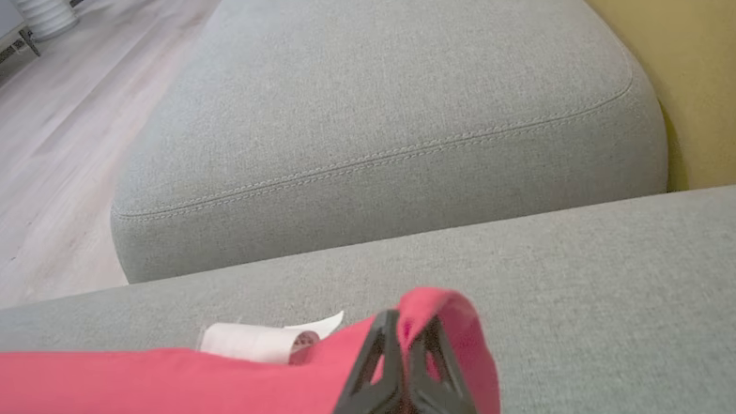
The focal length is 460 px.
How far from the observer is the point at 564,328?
0.623ft

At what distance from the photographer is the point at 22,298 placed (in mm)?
1010

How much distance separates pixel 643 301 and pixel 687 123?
0.287 m

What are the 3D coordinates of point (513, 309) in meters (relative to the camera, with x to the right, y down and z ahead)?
(0.067, 0.047, 0.206)

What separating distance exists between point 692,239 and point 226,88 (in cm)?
47.6

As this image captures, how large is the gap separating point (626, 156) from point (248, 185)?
1.108ft

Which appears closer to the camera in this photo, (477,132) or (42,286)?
(477,132)

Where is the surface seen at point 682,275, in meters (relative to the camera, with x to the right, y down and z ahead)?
(0.144, 0.030, 0.199)

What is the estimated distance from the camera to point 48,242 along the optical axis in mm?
1162

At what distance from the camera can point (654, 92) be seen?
443mm

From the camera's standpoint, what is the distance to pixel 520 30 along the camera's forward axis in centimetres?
48.3

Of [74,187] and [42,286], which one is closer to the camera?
[42,286]

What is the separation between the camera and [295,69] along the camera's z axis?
52.5 cm

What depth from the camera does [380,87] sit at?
0.458m

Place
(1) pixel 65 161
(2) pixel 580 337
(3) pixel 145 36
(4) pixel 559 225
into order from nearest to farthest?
1. (2) pixel 580 337
2. (4) pixel 559 225
3. (1) pixel 65 161
4. (3) pixel 145 36

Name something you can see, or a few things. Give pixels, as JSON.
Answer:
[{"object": "small white tag", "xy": [251, 341]}]

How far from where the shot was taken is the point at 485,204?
1.328 feet

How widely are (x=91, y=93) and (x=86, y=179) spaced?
729mm
